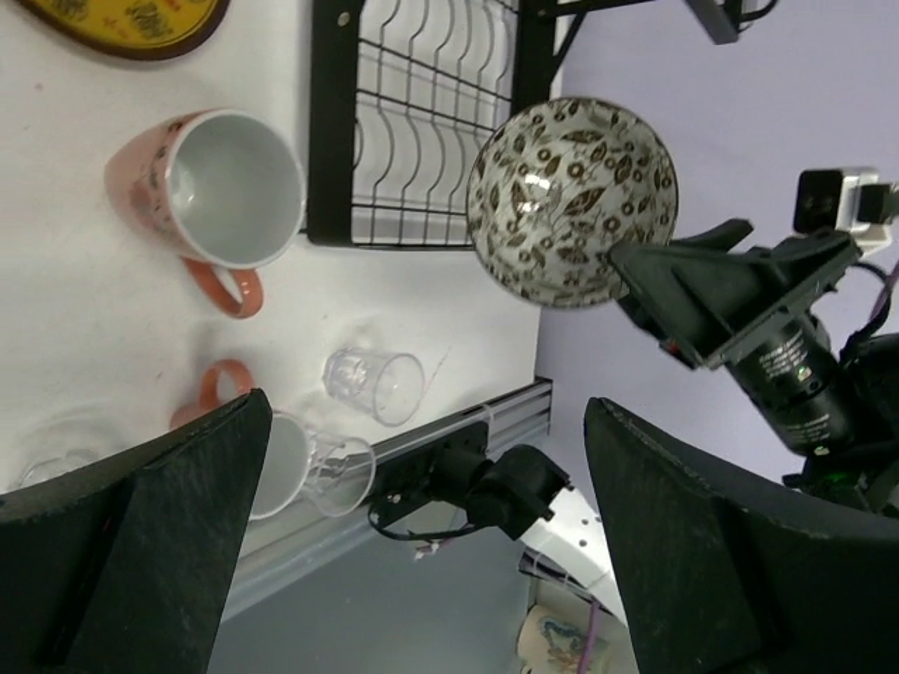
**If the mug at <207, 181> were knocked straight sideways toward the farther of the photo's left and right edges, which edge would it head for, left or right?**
Right.

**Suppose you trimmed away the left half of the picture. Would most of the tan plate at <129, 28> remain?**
No.

